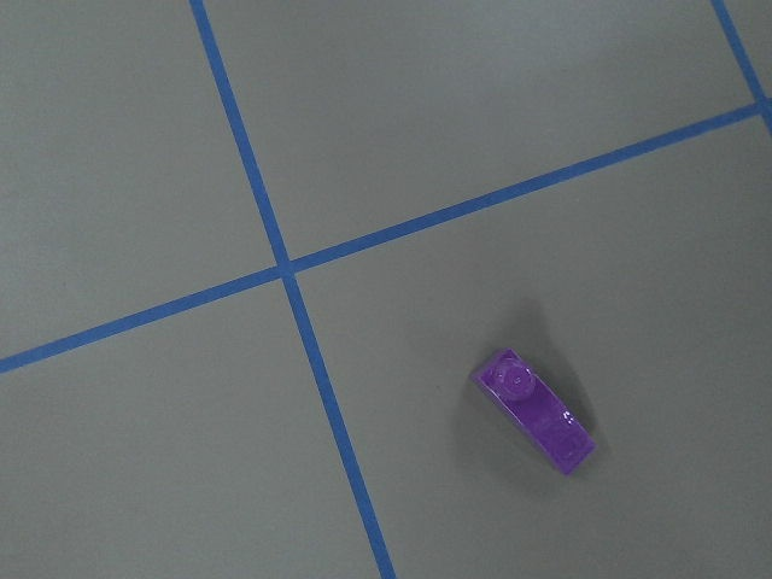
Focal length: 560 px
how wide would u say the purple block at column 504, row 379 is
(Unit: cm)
3.2 centimetres
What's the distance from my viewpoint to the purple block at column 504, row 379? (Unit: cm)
36.2 centimetres
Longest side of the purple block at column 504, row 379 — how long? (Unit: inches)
3.7 inches
